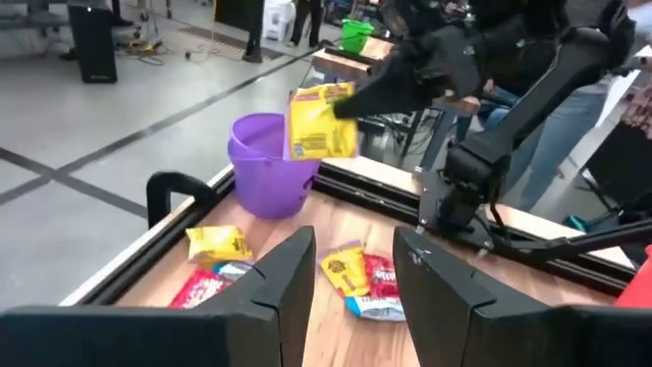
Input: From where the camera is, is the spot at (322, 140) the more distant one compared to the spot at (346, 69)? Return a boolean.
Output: false
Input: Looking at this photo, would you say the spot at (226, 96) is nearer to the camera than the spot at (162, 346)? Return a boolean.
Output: false
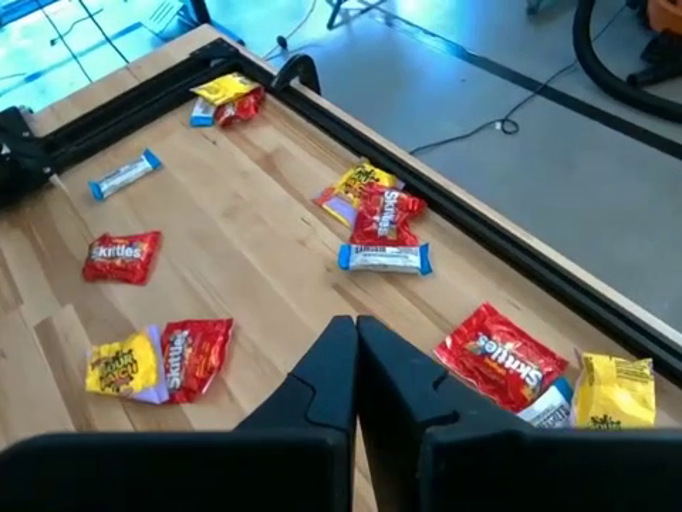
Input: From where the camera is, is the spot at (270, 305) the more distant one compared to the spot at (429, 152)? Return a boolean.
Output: false
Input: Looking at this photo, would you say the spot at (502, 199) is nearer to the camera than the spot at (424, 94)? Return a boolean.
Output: true
